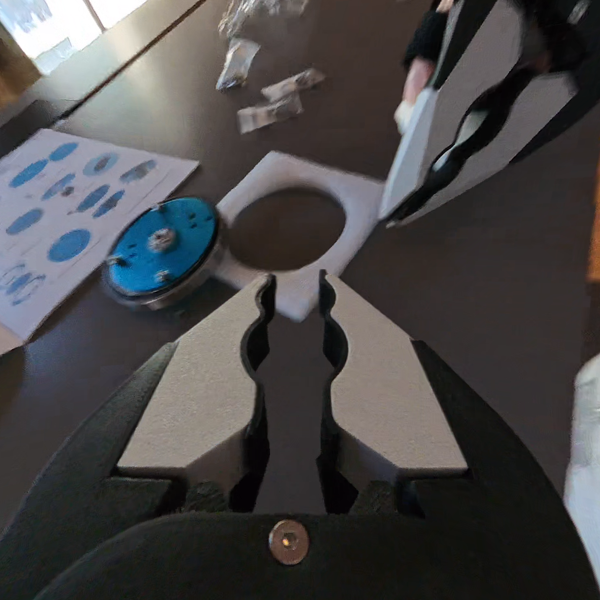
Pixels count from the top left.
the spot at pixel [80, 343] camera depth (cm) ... 23.7
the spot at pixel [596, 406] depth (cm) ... 14.5
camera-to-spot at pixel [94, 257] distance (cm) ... 28.4
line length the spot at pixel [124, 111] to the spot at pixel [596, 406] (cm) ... 53.1
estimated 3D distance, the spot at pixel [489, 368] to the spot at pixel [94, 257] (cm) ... 30.0
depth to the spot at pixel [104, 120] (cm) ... 43.0
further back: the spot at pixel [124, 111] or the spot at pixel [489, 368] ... spot at pixel [124, 111]
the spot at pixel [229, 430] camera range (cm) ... 7.0
